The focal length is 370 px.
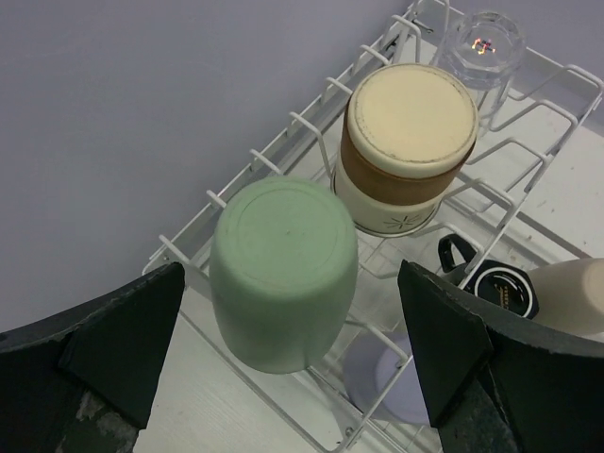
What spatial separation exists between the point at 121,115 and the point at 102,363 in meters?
0.236

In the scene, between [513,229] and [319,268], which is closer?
[319,268]

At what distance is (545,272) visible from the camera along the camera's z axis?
0.359 meters

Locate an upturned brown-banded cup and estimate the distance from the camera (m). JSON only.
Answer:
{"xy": [408, 142], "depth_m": 0.174}

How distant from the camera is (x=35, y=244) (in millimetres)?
285

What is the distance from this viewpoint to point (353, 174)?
0.199 metres

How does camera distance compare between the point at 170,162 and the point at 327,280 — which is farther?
the point at 170,162

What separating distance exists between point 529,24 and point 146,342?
0.616m

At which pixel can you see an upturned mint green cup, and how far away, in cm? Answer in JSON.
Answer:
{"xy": [283, 274], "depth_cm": 13.5}

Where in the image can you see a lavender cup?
[392, 387]

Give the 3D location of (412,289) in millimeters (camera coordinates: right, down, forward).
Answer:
(37, 21, 131)

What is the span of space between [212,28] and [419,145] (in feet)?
0.729

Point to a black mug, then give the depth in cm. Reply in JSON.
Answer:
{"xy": [505, 287], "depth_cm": 30.0}

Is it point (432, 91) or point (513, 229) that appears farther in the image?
point (513, 229)

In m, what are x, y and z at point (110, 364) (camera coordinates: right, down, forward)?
(-0.054, 0.037, 0.100)

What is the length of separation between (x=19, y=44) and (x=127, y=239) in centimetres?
21.2

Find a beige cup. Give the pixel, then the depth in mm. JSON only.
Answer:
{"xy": [576, 297], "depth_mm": 311}

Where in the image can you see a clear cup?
(481, 42)

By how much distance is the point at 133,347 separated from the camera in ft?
0.368

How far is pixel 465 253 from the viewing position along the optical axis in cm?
35.8

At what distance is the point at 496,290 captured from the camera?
29.9 centimetres

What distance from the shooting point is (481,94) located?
224 mm

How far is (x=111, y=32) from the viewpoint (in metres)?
0.233
